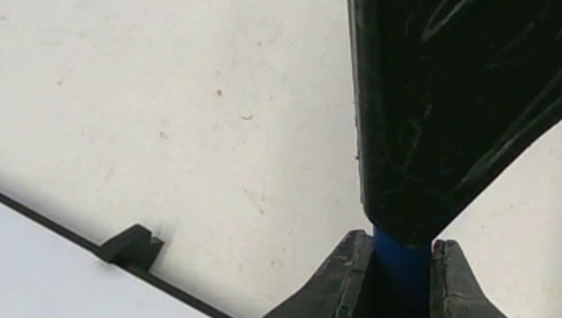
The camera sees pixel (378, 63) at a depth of 4.0 inches.
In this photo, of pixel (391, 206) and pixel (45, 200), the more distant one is pixel (45, 200).
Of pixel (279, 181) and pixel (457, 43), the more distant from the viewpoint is pixel (279, 181).
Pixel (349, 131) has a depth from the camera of 17.2 inches.
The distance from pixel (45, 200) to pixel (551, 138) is 12.9 inches.
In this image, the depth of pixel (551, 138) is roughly 15.3 inches.
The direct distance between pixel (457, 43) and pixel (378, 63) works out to 0.5 inches.
